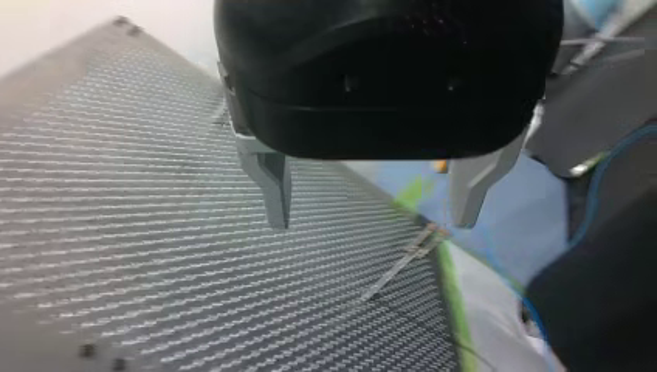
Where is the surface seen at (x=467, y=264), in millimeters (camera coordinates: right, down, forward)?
(317, 151, 1122)

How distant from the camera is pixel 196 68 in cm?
92.9

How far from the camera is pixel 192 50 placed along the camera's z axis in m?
1.257

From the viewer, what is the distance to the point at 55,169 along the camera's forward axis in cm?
53.6

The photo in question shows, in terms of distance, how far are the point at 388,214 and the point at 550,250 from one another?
0.644 metres

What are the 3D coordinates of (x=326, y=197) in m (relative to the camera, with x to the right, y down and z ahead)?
(-0.015, -0.006, 0.903)

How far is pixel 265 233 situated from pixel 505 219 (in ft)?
3.028

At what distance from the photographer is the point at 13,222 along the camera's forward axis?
458 mm

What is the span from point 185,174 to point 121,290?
0.234 m

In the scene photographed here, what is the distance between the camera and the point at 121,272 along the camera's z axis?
497 millimetres

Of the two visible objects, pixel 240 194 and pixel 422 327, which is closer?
pixel 240 194

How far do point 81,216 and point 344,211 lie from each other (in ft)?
1.633

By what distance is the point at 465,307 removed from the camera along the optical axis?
3.120 ft

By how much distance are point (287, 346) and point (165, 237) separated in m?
0.197

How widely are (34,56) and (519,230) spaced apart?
1246 mm

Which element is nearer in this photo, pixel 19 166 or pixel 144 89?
pixel 19 166

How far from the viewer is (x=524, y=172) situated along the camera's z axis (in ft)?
5.010

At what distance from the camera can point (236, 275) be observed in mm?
597

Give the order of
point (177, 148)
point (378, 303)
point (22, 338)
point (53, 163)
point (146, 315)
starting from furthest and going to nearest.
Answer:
point (378, 303) → point (177, 148) → point (53, 163) → point (146, 315) → point (22, 338)

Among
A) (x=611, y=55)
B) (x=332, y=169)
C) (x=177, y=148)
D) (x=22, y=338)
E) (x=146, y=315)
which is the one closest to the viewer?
(x=22, y=338)

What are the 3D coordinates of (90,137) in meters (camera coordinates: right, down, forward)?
(-0.314, -0.082, 0.610)

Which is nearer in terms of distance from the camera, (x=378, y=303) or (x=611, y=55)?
(x=378, y=303)

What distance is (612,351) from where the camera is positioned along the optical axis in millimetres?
1001
